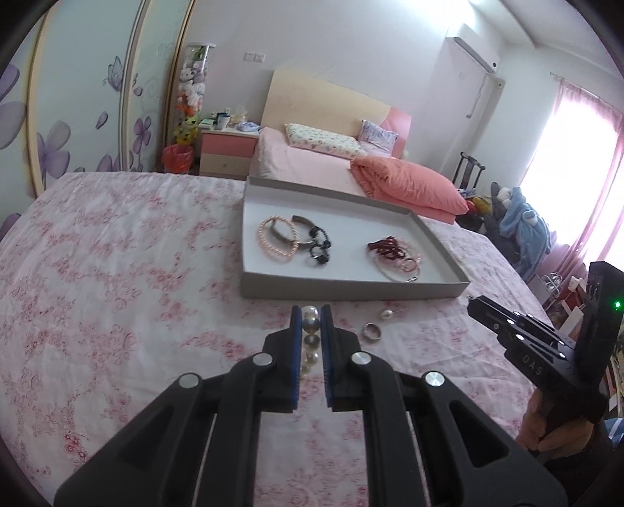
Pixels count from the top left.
The distance from the camera to point column 242, row 432 is 0.043 m.
From the lens, point column 162, row 275 is about 0.207 m away.
Compared with point column 201, row 328, point column 269, row 165 is farther from the lens by 1.120 m.
